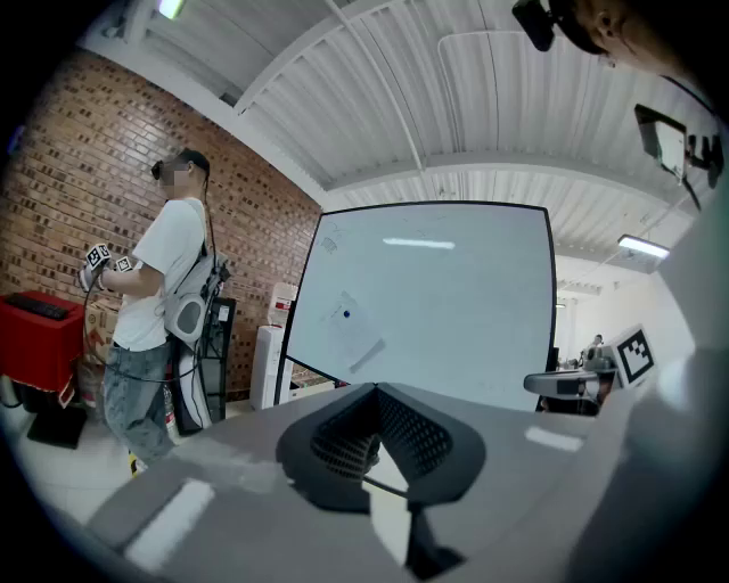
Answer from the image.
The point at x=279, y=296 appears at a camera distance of 56 in.
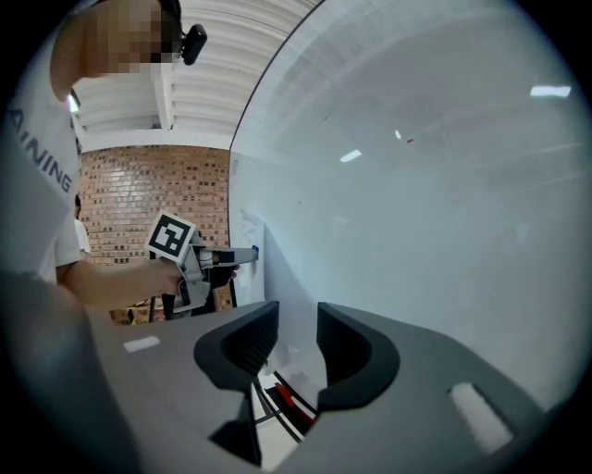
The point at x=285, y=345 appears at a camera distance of 8 in.
